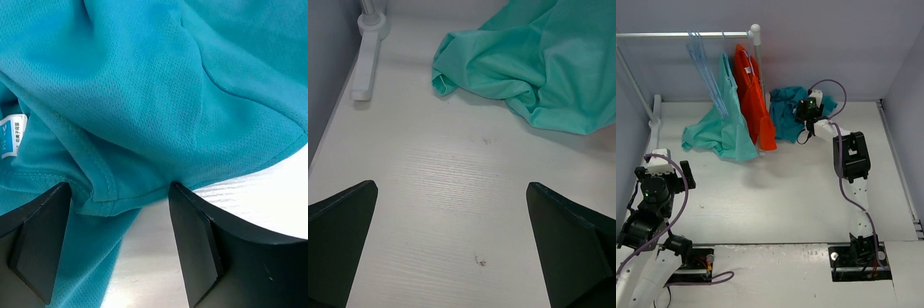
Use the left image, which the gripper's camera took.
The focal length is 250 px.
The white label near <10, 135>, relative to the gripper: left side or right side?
left

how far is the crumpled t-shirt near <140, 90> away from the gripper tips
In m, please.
0.060 meters

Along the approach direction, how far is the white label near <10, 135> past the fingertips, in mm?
26 millimeters

